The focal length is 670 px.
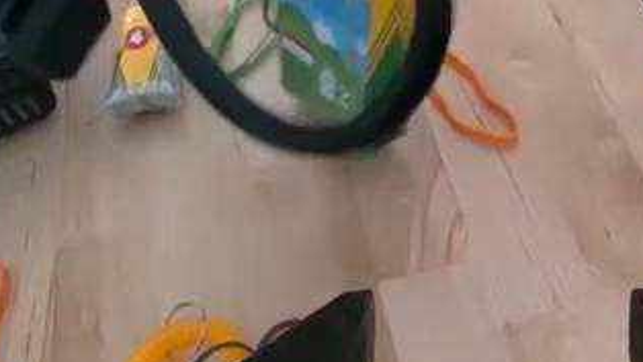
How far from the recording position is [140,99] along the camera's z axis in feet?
1.167

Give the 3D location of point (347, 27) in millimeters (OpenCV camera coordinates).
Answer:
(12, -66, 291)

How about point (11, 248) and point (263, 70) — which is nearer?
point (11, 248)

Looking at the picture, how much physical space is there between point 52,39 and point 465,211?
7.07 inches

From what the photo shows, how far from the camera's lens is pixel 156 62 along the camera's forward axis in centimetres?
36.2

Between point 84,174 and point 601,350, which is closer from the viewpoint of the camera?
point 601,350

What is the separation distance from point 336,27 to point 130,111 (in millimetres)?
127

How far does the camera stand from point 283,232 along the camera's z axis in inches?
12.39

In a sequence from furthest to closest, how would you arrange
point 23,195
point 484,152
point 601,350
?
point 23,195 → point 484,152 → point 601,350

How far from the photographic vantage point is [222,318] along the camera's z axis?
29.3 centimetres

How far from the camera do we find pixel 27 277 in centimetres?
32.3

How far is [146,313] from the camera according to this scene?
0.989ft

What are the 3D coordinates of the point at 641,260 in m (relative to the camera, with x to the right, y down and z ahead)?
(0.142, 0.035, 0.274)

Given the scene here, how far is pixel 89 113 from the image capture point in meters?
0.381

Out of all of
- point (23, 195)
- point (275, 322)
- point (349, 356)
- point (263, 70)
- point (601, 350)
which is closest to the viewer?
point (349, 356)

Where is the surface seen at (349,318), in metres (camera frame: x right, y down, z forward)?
(0.004, 0.019, 0.093)

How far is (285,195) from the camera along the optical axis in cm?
32.8

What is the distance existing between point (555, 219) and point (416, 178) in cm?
7.0

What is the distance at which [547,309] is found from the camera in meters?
0.269

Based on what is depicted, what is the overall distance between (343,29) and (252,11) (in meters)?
0.134

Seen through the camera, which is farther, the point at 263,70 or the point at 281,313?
the point at 263,70

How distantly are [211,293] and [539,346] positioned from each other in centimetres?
14.3
